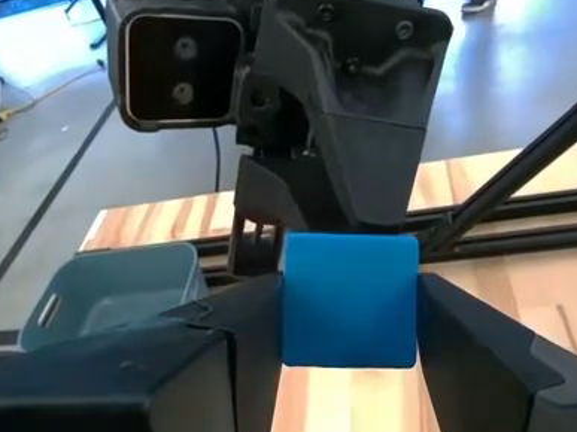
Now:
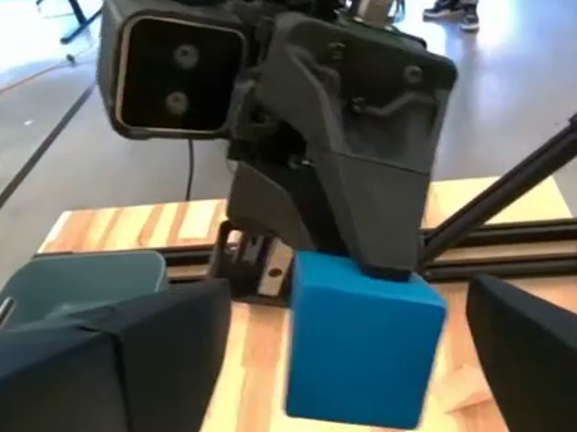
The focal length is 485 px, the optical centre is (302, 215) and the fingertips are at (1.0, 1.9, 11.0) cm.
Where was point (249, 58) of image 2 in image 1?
[247, 46]
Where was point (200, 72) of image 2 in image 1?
[201, 62]
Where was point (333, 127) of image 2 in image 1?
[324, 87]
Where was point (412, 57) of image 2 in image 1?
[402, 12]
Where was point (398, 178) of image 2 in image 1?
[393, 133]
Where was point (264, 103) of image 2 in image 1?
[260, 77]
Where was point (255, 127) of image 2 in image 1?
[256, 110]
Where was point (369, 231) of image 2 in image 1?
[360, 190]
